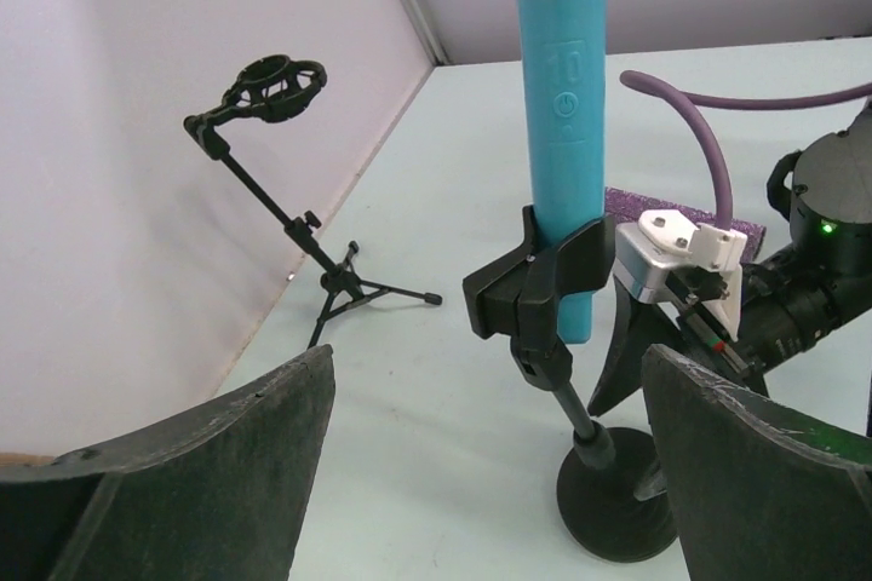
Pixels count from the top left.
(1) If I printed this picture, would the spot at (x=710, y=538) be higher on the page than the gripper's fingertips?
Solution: no
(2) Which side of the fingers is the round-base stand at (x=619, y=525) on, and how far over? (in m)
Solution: 0.104 m right
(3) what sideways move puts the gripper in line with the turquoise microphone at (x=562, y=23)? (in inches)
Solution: 1.1 in right
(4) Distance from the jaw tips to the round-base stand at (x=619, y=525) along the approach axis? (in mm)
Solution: roughly 44 mm
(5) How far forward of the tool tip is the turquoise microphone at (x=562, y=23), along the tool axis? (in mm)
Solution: roughly 116 mm
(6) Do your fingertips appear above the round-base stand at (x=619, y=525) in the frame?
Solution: yes
